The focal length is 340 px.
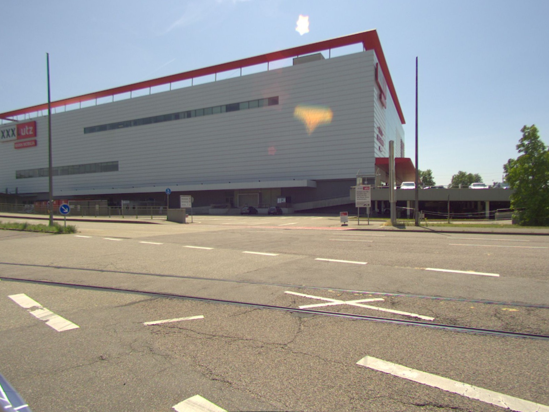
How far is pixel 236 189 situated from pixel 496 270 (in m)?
65.1

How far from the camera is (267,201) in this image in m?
68.1

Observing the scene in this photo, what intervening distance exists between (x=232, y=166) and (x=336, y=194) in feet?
73.4

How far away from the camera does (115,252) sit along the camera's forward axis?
37.5 feet

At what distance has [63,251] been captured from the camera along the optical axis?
11.9 m

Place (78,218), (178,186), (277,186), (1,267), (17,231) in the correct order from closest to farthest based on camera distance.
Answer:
(1,267), (17,231), (78,218), (277,186), (178,186)

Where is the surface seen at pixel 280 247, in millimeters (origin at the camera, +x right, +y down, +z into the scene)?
(191, 1392, 11938)

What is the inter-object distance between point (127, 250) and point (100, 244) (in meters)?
2.75

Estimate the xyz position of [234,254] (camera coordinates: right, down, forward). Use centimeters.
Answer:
(-121, 142, 1039)

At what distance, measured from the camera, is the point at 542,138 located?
23569 mm

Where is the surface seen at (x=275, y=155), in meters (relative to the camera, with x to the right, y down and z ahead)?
(0.11, -9.52, 66.51)

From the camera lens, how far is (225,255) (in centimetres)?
1010

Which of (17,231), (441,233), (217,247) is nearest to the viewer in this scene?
(217,247)

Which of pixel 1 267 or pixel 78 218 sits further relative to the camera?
pixel 78 218

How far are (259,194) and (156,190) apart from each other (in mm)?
22666

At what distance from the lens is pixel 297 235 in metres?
16.4

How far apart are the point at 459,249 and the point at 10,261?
13.7 meters

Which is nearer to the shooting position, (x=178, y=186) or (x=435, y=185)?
(x=435, y=185)

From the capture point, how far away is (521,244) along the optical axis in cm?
1178

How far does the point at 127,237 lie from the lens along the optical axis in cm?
1693

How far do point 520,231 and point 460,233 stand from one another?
3.73 m

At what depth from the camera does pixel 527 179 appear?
2298cm

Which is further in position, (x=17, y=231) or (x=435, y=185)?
(x=435, y=185)
